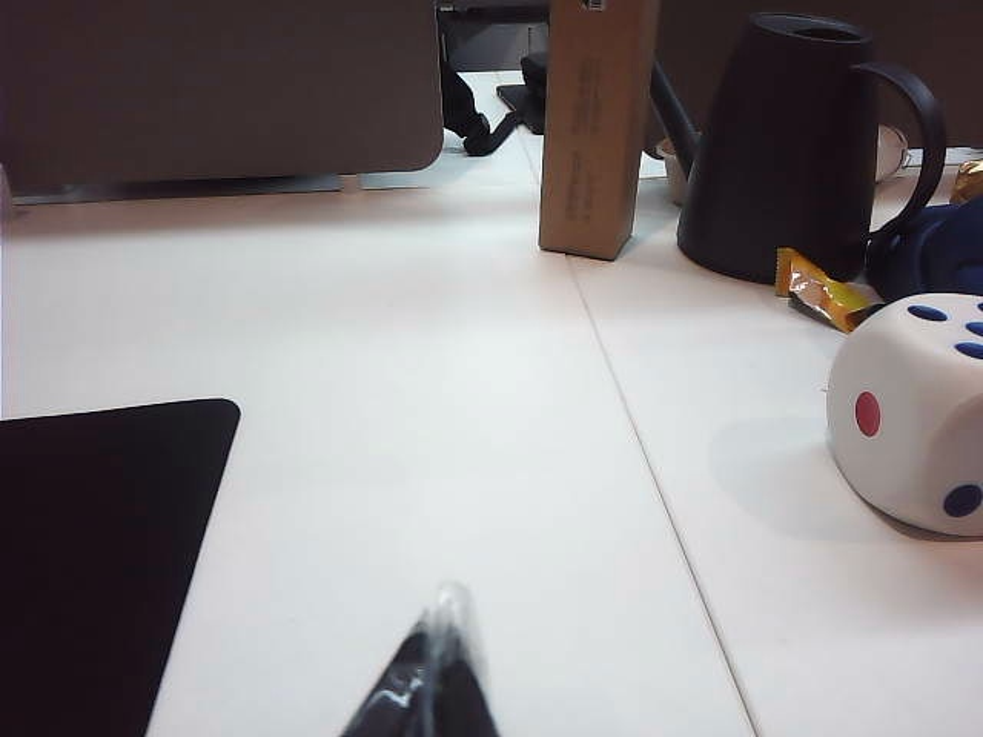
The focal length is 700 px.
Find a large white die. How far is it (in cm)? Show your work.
Pixel: (906, 376)
Endpoints: (904, 300), (904, 519)
Apparent span = 519 − 300 = 219 px
Real span ≈ 9.9 cm
Distance from the camera = focal length × real span ÷ apparent span = 700 × 9.9 ÷ 219 = 31.6 cm
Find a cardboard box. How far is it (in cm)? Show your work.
Pixel: (602, 39)
Endpoints: (547, 125), (644, 130)
Apparent span = √((644 − 547)² + (130 − 125)²) = 97 px
Real span ≈ 7.4 cm
Distance from the camera = focal length × real span ÷ apparent span = 700 × 7.4 ÷ 97 = 53.4 cm
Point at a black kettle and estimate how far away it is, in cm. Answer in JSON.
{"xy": [779, 168], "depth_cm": 50.0}
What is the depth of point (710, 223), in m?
0.548
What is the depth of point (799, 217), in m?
0.505
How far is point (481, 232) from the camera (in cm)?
63.5
